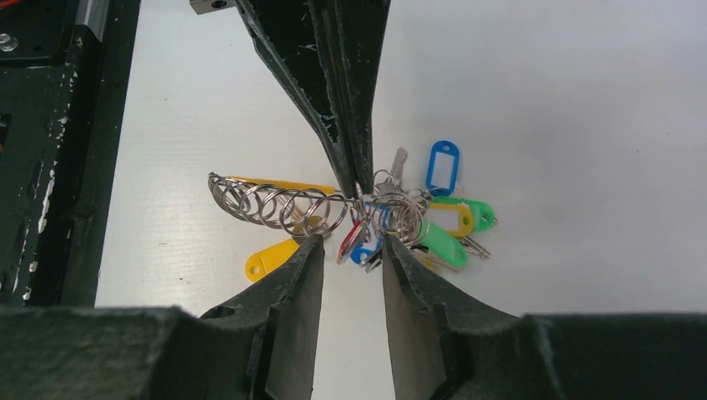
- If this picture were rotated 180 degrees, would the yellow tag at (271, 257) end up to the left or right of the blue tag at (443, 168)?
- Right.
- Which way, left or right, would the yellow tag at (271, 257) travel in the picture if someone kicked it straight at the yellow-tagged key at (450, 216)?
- Right.
